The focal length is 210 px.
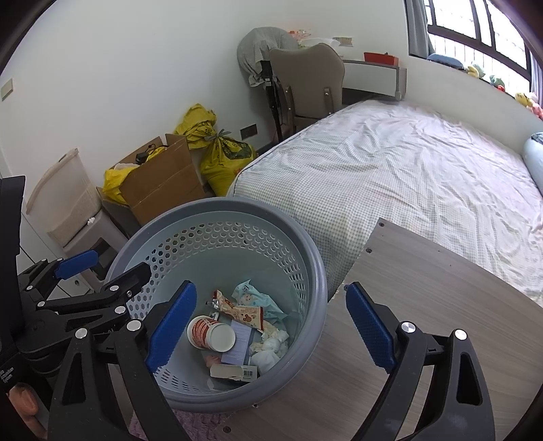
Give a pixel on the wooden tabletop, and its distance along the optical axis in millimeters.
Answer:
[424,271], 188 millimeters

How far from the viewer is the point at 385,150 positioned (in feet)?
1.855

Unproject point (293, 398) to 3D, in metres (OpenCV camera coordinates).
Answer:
(0.019, 0.144, 0.130)

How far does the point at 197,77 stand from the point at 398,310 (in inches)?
56.57

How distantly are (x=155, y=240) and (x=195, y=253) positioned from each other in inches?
3.04

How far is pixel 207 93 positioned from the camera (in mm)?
1102

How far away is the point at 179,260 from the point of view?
0.318m

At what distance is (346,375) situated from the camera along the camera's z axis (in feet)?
0.451

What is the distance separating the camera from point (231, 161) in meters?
1.209

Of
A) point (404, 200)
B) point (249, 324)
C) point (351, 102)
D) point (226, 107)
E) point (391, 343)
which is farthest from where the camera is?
point (226, 107)

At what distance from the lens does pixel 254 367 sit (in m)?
0.286

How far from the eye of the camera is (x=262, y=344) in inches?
13.64

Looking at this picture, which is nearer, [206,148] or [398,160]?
[398,160]

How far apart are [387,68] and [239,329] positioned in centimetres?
137.5

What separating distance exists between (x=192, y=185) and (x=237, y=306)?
821 mm

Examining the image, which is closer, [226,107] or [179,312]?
[179,312]

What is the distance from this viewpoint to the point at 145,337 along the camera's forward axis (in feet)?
0.211

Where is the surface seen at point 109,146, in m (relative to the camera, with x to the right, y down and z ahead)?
(-0.865, -0.429, 0.796)
